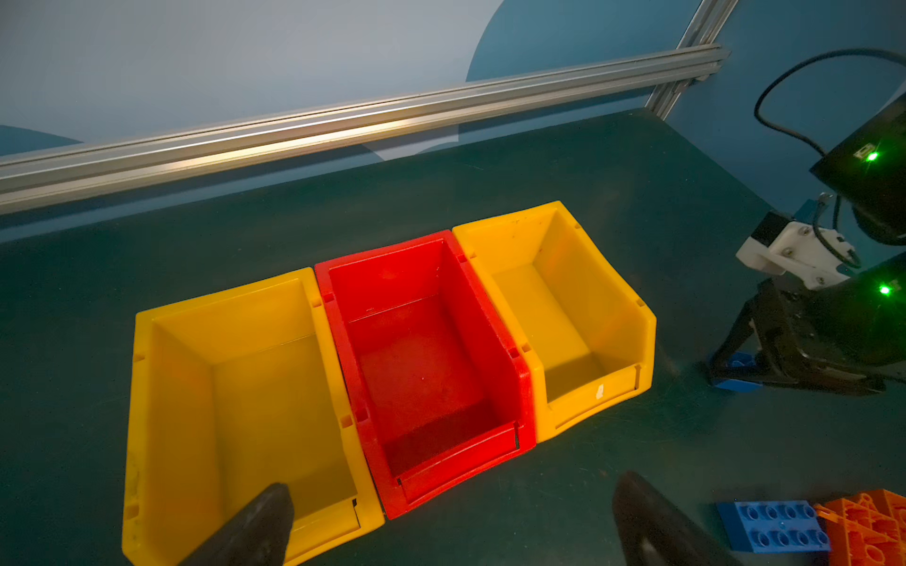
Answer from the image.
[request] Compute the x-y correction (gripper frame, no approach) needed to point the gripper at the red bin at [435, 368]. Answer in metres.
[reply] left 0.008 / down 0.093
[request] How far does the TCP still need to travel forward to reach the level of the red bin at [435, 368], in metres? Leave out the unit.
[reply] 0.178
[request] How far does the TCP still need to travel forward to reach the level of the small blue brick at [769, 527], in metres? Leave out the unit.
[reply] 0.084
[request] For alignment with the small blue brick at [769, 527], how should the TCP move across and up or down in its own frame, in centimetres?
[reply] right 25.3 / down 16.5
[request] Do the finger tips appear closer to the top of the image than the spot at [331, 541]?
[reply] yes
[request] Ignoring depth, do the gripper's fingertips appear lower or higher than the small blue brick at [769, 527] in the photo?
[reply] higher
